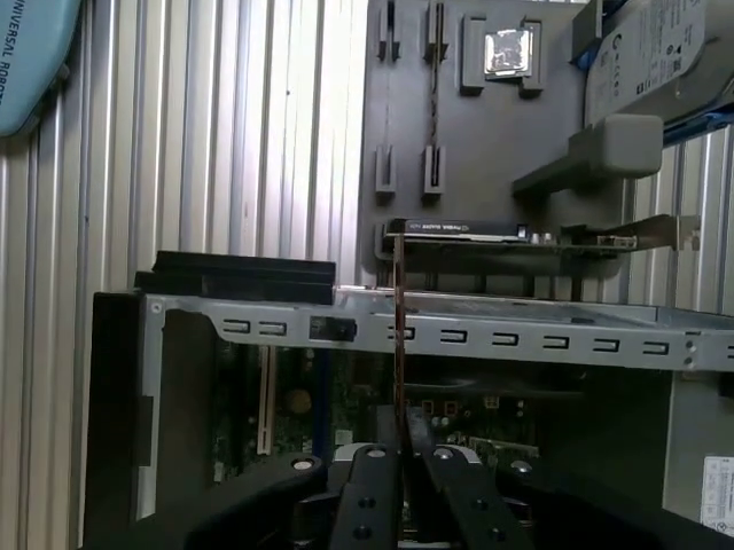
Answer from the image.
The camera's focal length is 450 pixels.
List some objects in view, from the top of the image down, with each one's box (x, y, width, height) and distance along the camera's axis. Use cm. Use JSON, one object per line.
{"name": "silver CPU chip", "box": [485, 29, 48, 50], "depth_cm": 34.0}
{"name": "green motherboard", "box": [212, 340, 325, 142], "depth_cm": 33.6}

